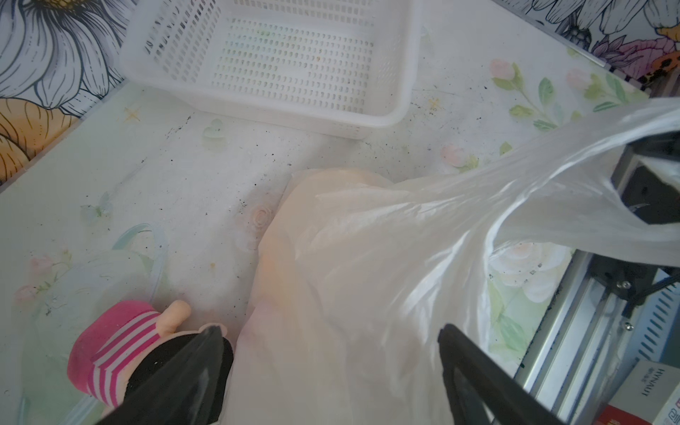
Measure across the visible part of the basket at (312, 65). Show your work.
Physical size ~ 34.5 cm
Edges: (123, 69), (416, 69)
Size in pixels = 416 - 123 = 293 px
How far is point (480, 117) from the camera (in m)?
0.393
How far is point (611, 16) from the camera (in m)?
0.436
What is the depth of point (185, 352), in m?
0.076
